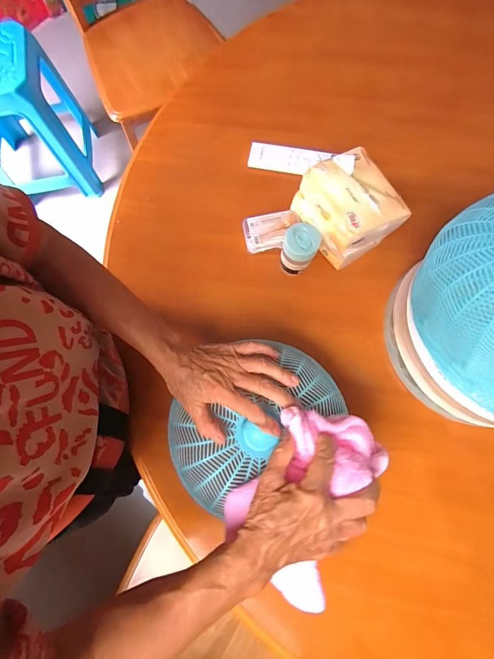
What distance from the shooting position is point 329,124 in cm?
60.5

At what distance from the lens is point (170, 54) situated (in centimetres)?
102.7

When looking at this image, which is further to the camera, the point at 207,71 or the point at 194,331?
the point at 207,71

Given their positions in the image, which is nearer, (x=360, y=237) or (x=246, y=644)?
(x=360, y=237)

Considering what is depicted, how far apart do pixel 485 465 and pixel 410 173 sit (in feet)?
1.477

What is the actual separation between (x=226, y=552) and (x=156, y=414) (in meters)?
0.226

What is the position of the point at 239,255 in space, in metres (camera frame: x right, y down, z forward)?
(-0.015, -0.119, 0.553)

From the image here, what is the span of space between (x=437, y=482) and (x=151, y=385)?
1.322 ft

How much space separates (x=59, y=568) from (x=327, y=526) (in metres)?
1.015

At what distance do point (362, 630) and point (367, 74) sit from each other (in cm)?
82.8

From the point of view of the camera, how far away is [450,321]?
39.3cm

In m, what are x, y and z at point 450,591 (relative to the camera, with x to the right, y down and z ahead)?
(0.243, 0.316, 0.460)

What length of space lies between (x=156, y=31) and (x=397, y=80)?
0.871 m

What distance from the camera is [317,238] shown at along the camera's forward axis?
1.542ft

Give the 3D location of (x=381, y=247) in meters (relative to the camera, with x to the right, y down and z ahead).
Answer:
(0.206, -0.130, 0.561)

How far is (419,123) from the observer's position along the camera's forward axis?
60.7 centimetres

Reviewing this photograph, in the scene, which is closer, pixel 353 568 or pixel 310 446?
pixel 310 446

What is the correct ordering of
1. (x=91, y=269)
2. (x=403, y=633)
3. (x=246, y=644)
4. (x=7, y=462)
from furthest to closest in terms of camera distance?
1. (x=246, y=644)
2. (x=403, y=633)
3. (x=91, y=269)
4. (x=7, y=462)

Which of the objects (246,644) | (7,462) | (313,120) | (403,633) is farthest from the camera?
(246,644)

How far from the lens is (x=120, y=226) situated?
21.79 inches

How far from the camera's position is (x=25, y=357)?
25.7 centimetres

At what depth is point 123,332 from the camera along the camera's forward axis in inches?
14.88

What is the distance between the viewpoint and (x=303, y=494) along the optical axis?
1.067 feet
